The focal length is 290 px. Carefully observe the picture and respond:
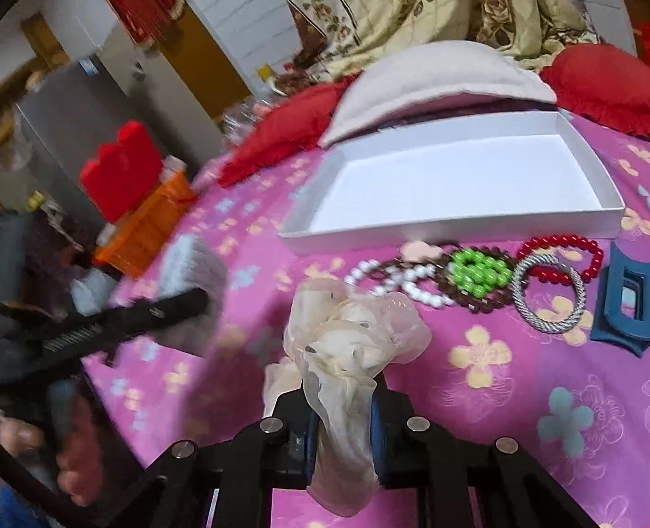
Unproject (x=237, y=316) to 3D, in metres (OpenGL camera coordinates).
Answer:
(-0.097, -0.056, -0.307)

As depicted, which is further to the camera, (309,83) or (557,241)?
(309,83)

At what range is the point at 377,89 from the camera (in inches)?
17.50

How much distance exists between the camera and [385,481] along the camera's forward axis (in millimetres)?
60

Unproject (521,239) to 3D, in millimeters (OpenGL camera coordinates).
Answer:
(157, 24, -196)

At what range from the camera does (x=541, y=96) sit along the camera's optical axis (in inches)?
11.39

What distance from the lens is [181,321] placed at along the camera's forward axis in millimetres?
170

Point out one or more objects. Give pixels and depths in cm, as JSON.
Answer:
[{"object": "pink bedspread", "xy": [546, 385], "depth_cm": 12.2}]

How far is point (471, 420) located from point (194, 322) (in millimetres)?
186

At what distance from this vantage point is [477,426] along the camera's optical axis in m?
0.130

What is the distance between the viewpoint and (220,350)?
283mm

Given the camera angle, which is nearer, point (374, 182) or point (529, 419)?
point (529, 419)

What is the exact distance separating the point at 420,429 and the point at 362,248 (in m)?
0.217

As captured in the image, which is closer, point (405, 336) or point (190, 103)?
point (405, 336)

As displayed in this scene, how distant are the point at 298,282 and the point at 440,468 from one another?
9.87 inches

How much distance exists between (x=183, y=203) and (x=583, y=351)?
0.788m

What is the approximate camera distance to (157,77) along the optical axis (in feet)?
4.184

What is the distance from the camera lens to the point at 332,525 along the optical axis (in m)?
0.123
